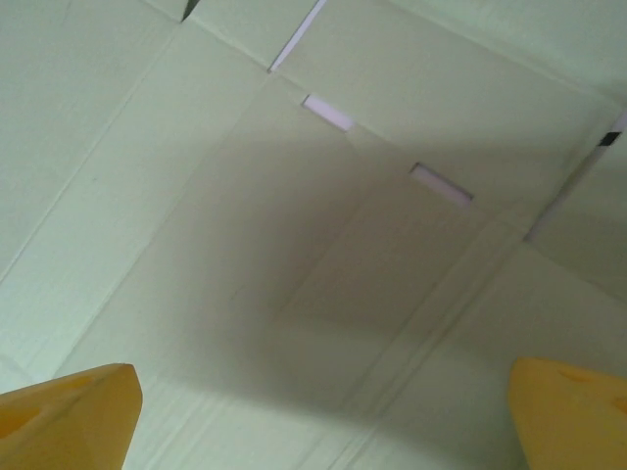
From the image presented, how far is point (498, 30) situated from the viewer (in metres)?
0.119

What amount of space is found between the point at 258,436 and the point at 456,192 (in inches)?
3.84

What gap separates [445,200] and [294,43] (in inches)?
3.09

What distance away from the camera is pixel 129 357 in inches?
5.50

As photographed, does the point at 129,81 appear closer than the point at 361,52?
No

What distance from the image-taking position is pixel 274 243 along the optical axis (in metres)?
0.130

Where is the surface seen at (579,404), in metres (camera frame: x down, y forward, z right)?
(0.030, 0.069, 0.048)

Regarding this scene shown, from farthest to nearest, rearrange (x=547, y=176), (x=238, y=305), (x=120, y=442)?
(x=238, y=305) → (x=547, y=176) → (x=120, y=442)

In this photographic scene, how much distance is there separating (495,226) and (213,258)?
92 millimetres

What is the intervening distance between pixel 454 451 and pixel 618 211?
79 millimetres

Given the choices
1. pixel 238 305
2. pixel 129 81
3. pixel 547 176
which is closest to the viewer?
pixel 547 176

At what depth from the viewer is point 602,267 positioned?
0.336ft

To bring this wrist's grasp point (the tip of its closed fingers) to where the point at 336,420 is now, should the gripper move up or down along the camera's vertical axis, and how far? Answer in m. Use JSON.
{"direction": "down", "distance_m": 0.020}

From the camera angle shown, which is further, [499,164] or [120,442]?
[499,164]

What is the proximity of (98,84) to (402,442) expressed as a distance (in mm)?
179

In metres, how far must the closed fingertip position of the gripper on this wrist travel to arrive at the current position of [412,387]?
0.034

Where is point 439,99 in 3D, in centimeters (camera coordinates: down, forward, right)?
(-4.4, 12.1, 4.0)

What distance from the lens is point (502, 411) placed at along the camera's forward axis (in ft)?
0.341

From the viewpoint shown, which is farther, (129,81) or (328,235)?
(129,81)

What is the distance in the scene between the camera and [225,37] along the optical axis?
0.148m

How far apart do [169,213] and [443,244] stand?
0.097 m

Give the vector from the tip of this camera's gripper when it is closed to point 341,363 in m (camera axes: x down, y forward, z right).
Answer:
(0.004, 0.025, 0.007)

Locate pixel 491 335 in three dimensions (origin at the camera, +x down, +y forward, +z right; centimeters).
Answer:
(2.7, 10.8, 5.0)

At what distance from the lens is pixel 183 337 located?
0.135 metres

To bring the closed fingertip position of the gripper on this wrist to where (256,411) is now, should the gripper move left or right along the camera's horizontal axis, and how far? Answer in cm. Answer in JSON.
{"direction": "left", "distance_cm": 2.0}

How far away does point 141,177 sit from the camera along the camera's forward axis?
0.492ft

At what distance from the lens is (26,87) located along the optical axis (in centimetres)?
17.6
